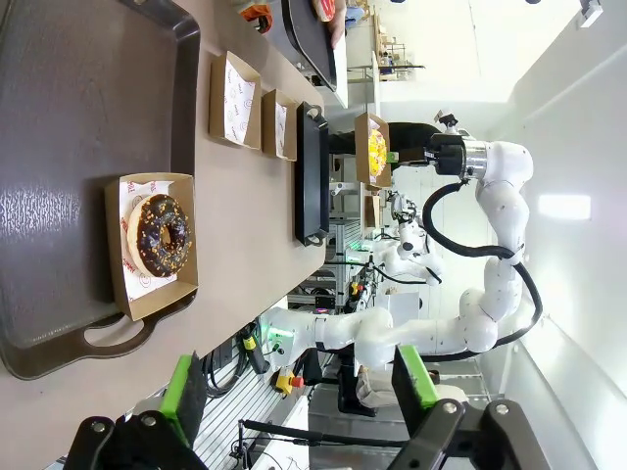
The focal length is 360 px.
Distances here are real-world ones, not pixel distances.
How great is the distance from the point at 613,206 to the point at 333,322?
2083 millimetres

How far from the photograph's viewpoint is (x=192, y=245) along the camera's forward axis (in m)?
0.431

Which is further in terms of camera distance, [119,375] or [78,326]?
[119,375]

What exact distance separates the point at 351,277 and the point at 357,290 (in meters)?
0.182

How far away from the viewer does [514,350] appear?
11.659ft

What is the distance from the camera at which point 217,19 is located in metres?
0.521

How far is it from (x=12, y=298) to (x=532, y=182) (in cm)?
403.5

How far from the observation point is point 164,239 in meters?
0.375

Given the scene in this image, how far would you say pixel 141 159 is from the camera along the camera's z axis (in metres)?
0.376

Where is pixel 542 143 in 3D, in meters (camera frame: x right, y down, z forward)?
(2.304, -0.968, 2.865)

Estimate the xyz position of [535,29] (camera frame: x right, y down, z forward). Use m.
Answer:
(2.847, -2.650, 3.207)

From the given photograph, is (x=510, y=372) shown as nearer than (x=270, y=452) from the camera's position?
No

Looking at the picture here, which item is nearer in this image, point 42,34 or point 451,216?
point 42,34

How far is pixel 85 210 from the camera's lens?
0.981ft

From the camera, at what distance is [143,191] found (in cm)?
35.9

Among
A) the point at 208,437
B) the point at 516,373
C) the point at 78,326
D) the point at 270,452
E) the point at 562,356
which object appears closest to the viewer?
the point at 78,326

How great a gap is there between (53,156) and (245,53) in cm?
48.8

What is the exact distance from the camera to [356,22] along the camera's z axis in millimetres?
4121

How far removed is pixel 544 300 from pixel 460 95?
250.3 cm

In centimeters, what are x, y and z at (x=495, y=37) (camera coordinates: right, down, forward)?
(237.4, -258.3, 352.6)

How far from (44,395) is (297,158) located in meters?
0.799

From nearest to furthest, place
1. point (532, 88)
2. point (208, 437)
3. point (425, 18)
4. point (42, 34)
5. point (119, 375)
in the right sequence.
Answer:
point (42, 34) < point (119, 375) < point (208, 437) < point (532, 88) < point (425, 18)

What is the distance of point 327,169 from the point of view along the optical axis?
1142 mm
